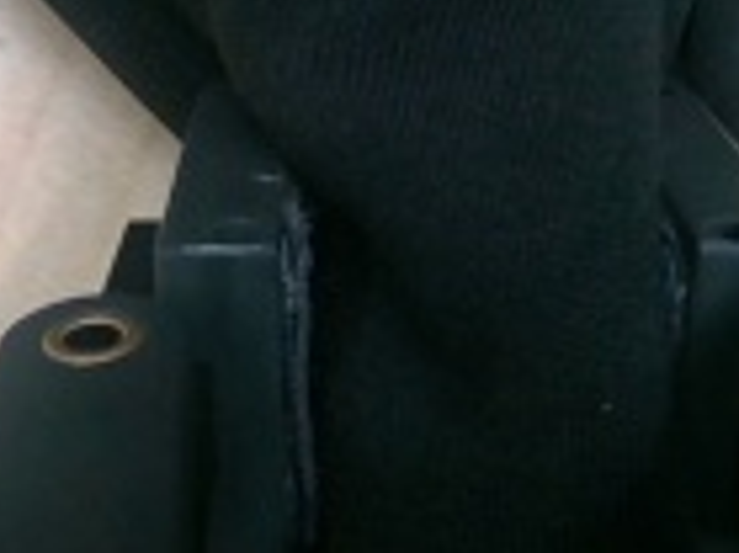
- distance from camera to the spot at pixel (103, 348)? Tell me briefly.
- The distance between the lens and the spot at pixel (103, 348) is 7.9 centimetres.
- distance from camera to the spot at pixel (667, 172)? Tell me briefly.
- The distance between the lens and the spot at pixel (667, 172) is 9.0 centimetres.
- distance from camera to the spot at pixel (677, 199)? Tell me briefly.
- The distance between the lens and the spot at pixel (677, 199) is 8.6 centimetres.
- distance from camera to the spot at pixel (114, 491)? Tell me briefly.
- The distance between the lens and the spot at pixel (114, 491) is 6.4 centimetres.
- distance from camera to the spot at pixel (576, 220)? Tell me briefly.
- The distance between the lens and the spot at pixel (576, 220) is 8.3 centimetres.
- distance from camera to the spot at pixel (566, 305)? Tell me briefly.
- The distance between the lens and the spot at pixel (566, 305) is 8.4 centimetres.
